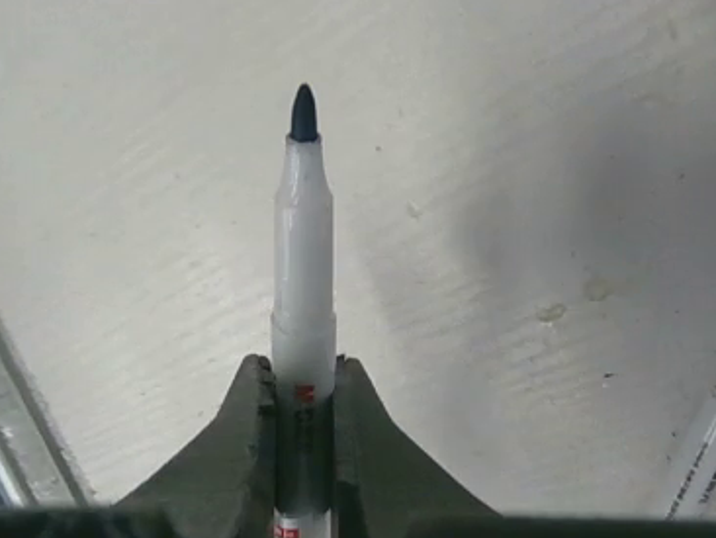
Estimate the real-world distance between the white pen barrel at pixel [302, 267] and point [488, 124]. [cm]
7.3 cm
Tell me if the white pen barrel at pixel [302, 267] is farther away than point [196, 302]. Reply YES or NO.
NO
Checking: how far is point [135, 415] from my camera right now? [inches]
10.1 in
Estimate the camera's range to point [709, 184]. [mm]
160 mm
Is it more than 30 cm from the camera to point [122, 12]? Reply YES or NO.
NO
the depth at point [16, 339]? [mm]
273 mm
